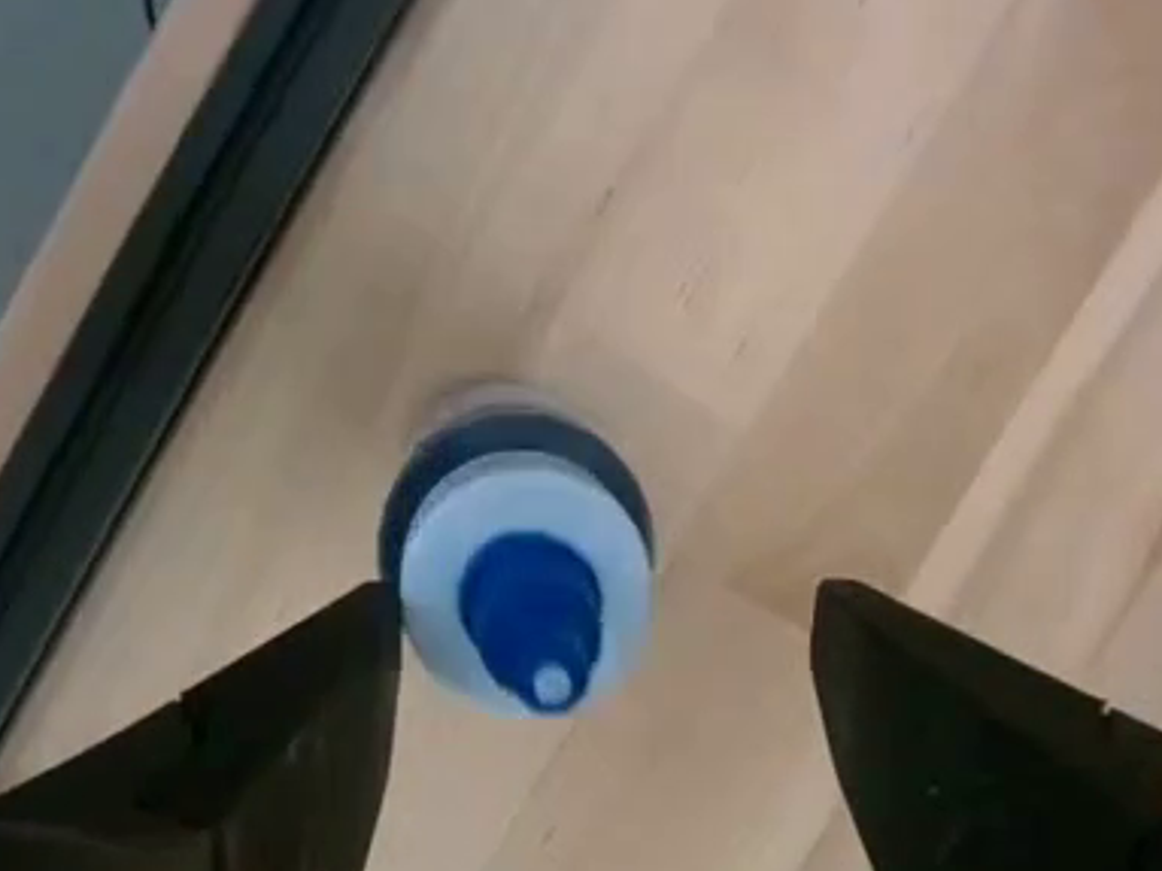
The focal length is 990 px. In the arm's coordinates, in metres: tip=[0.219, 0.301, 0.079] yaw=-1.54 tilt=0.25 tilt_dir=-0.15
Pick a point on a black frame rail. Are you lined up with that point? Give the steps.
Black frame rail: pixel (125, 350)
Spot straight below the gripper: (618, 622)
Offset right in the picture: about -0.077 m
Offset up in the picture: about 0.030 m
Picture right, in the arm's axes = (cos(yaw), sin(yaw)) = (cos(-1.54), sin(-1.54)) = (0.031, -1.000)
Picture up, in the arm's axes = (-sin(yaw), cos(yaw)) = (1.000, 0.031)
Move = offset right * picture right + offset up * picture up = -0.077 * (0.031, -1.000) + 0.030 * (1.000, 0.031) = (0.028, 0.078) m
New position = tip + move = (0.219, 0.301) + (0.028, 0.078) = (0.247, 0.379) m
Length of the move = sqrt(0.028^2 + 0.078^2) = 0.083 m
Lined up (within 0.02 m)? 0.083 >= 0.02, so no
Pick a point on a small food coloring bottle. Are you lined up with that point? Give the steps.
Small food coloring bottle: pixel (520, 553)
Spot straight below the gripper: (618, 622)
Offset right in the picture: about -0.012 m
Offset up in the picture: about 0.011 m
Picture right, in the arm's axes = (cos(yaw), sin(yaw)) = (cos(-1.54), sin(-1.54)) = (0.031, -1.000)
Picture up, in the arm's axes = (-sin(yaw), cos(yaw)) = (1.000, 0.031)
Move = offset right * picture right + offset up * picture up = -0.012 * (0.031, -1.000) + 0.011 * (1.000, 0.031) = (0.011, 0.012) m
New position = tip + move = (0.219, 0.301) + (0.011, 0.012) = (0.230, 0.313) m
Length of the move = sqrt(0.011^2 + 0.012^2) = 0.016 m
Lined up (within 0.02 m)? 0.016 < 0.02, so yes
